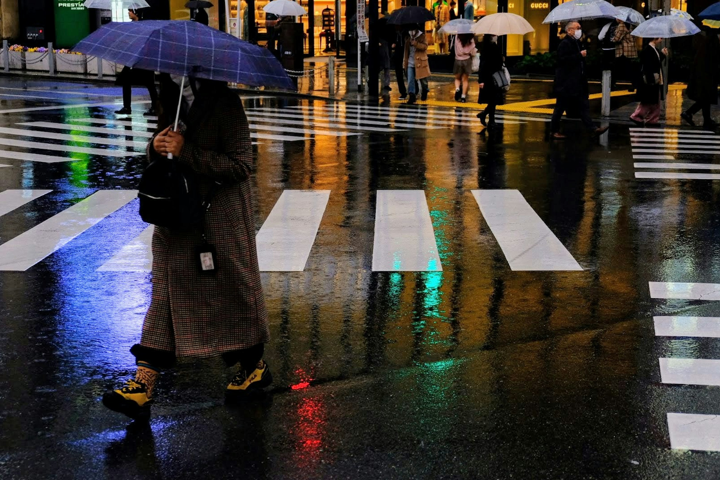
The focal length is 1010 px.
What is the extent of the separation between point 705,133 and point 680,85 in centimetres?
1110

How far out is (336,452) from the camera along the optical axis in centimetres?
464

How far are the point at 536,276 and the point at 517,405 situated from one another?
9.42 feet

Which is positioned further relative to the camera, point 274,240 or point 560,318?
point 274,240

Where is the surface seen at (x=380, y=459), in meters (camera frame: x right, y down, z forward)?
(0.09, 0.99, 4.56)

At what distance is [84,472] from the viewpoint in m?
4.43

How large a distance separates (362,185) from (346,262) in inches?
156

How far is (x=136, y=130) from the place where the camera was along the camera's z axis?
59.8ft

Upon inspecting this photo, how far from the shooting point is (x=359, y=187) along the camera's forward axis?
39.9ft

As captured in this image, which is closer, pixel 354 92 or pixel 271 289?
pixel 271 289

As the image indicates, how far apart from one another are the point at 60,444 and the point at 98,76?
27.4 metres

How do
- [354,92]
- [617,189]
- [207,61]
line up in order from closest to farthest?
[207,61]
[617,189]
[354,92]

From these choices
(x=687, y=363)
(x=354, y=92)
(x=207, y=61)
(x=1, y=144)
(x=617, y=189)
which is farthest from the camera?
(x=354, y=92)

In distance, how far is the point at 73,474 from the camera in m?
4.41

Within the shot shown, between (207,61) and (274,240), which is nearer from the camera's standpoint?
(207,61)

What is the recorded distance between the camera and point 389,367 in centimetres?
586

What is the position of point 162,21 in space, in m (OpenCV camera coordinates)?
(-1.00, -1.10, 5.12)

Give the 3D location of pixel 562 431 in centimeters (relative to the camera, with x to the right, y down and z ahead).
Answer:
(98, 92, 489)

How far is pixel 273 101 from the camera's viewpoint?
24.6m

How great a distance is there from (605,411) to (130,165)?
10.0 m

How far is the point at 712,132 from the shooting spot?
18.3 metres

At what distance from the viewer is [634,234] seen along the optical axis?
9488 millimetres

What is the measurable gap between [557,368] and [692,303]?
189 centimetres
